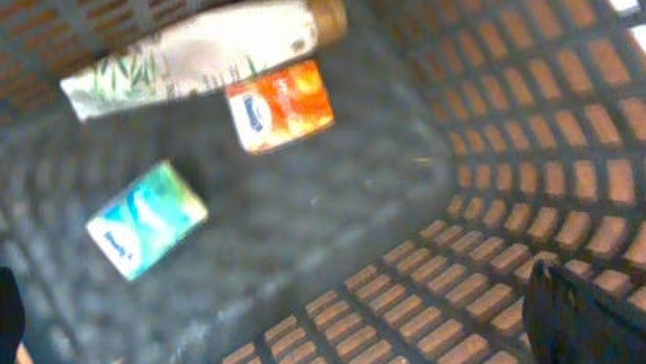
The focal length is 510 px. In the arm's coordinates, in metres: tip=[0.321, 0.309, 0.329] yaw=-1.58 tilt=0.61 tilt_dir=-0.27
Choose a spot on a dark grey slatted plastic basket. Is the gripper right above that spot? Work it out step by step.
Dark grey slatted plastic basket: at (549, 66)
Going straight down, the gripper lands at: (207, 207)
Gap right in the picture ≈ 0.191 m
Gap up in the picture ≈ 0.088 m
Picture right, in the arm's axes = (cos(yaw), sin(yaw)) = (cos(-1.58), sin(-1.58)) = (-0.009, -1.000)
Picture up, in the arm's axes = (-sin(yaw), cos(yaw)) = (1.000, -0.009)
Move = gap right × picture right + gap up × picture up = 0.191 × (-0.009, -1.000) + 0.088 × (1.000, -0.009) = (0.086, -0.192) m
New position = tip + move = (0.321, 0.309) + (0.086, -0.192) = (0.407, 0.117) m
Length of the move = √(0.086² + (-0.192)²) = 0.210 m
Lined up (within 0.02 m)? 0.210 ≥ 0.02, so no
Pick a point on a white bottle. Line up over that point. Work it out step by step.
White bottle: at (242, 38)
Going straight down, the gripper lands at: (207, 207)
Gap right in the picture ≈ 0.020 m
Gap up in the picture ≈ 0.123 m
Picture right, in the arm's axes = (cos(yaw), sin(yaw)) = (cos(-1.58), sin(-1.58)) = (-0.009, -1.000)
Picture up, in the arm's axes = (-sin(yaw), cos(yaw)) = (1.000, -0.009)
Move = gap right × picture right + gap up × picture up = 0.020 × (-0.009, -1.000) + 0.123 × (1.000, -0.009) = (0.123, -0.021) m
New position = tip + move = (0.321, 0.309) + (0.123, -0.021) = (0.444, 0.288) m
Length of the move = √(0.123² + (-0.021)²) = 0.125 m
Lined up before moving (within 0.02 m)? 0.125 ≥ 0.02, so no
